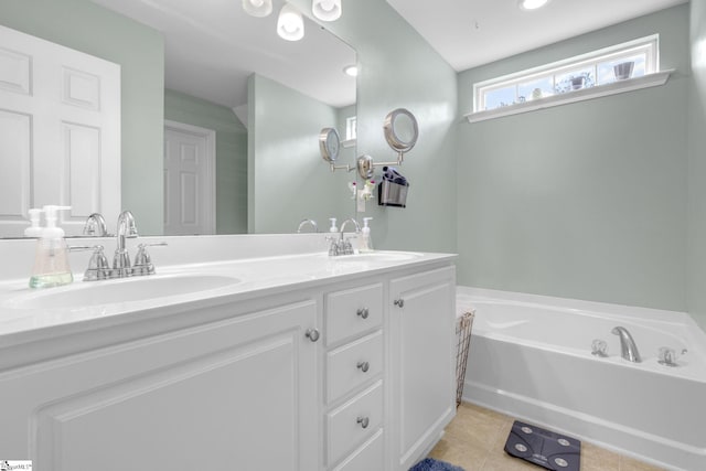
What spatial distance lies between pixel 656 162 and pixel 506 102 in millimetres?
1164

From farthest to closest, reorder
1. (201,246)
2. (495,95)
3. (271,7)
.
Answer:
1. (495,95)
2. (271,7)
3. (201,246)

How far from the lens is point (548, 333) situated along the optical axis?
2445mm

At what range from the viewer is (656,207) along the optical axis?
2.21 m

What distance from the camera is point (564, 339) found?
239 cm

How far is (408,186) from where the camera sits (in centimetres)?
231

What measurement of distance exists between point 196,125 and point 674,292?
2.91m

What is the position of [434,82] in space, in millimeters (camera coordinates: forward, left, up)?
(2672, -648, 1226)

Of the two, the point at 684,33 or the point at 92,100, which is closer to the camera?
the point at 92,100

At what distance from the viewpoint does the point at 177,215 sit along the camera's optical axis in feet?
3.79

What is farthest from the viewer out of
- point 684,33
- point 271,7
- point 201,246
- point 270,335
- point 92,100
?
point 684,33

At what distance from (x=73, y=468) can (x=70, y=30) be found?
1.06m

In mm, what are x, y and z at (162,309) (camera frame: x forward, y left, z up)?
(556, 317, -123)

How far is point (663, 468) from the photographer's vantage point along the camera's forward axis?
4.76 ft

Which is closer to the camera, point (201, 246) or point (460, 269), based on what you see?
point (201, 246)

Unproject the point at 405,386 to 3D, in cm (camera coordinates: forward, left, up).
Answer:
(123, -19, -56)

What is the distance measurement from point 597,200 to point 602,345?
111 cm

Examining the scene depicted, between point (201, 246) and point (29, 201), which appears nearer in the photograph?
point (29, 201)

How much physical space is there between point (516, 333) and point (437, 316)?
4.64 feet

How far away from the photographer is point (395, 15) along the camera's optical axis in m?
2.23

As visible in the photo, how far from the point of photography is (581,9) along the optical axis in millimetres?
2176

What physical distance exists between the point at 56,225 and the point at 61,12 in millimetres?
572

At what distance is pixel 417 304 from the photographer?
1292 mm
